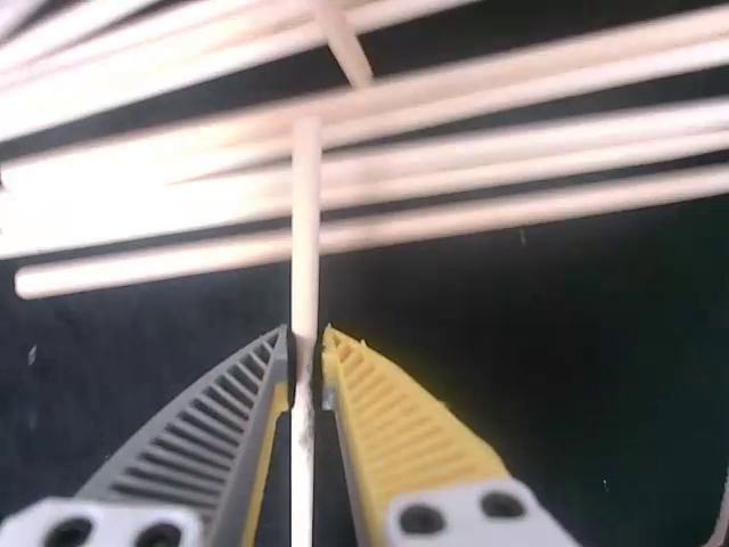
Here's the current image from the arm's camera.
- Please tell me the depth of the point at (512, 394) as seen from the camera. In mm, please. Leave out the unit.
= 161
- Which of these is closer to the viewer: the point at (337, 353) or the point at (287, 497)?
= point at (337, 353)
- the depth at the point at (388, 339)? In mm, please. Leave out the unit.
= 153
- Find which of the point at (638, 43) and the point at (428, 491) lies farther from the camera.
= point at (638, 43)
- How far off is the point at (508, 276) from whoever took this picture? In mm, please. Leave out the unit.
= 149
